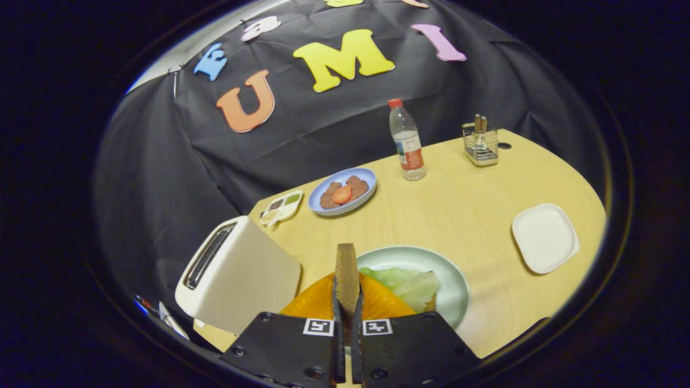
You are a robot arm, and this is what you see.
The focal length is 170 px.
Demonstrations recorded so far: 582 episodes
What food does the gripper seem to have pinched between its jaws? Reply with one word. Bread
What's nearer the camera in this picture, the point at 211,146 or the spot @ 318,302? spot @ 318,302
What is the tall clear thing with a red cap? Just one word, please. Bottle
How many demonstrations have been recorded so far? 582 episodes
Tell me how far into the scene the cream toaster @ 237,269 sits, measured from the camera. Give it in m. 0.168
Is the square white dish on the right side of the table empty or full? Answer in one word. Empty
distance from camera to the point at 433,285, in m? 0.174
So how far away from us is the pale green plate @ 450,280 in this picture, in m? 0.175
